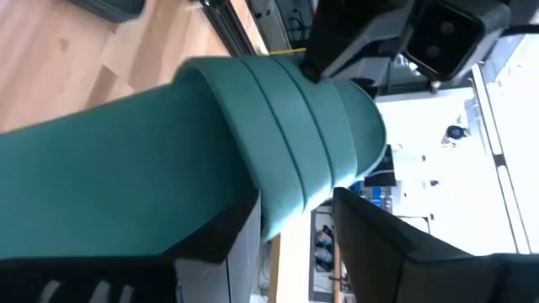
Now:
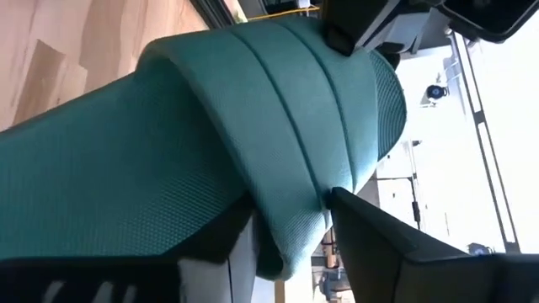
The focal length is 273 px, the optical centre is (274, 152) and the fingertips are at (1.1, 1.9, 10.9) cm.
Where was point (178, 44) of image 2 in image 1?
[204, 63]
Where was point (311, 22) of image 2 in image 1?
[294, 59]
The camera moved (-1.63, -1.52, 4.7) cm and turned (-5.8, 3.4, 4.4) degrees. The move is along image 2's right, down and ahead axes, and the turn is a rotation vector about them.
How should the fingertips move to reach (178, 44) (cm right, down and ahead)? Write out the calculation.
In image 1: (204, 63)
Lens distortion: small
Without the rotation = (204, 63) rotated by (5.8, -3.4, -4.4) degrees = (175, 36)
Parallax in y = 36 − 44 = -8 px, too small to triangulate
Estimated depth ≈ 9.0 cm
Right of the camera = (x − centre x) × depth ÷ focal length = (178 − 274) × 9.0 ÷ 273 = -3.2 cm
Down from the camera = (y − centre y) × depth ÷ focal length = (44 − 152) × 9.0 ÷ 273 = -3.6 cm
Offset = (right, down, depth) − fingertips = (-3.2, -3.6, 9.0) − (1.1, 1.9, 10.9) = (-4.3, -5.5, -1.9) cm
If I closed now, would that point be between the fingertips? no
